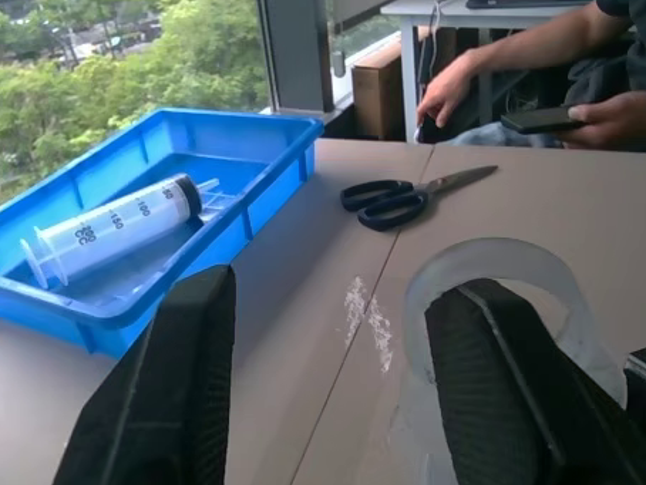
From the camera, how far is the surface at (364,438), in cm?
33.6 cm
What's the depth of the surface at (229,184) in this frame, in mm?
622 mm
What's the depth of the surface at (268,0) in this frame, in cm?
130.3 cm
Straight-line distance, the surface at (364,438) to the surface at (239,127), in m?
0.403 m
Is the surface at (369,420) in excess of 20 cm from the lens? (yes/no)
yes
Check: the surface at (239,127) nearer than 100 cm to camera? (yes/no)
yes
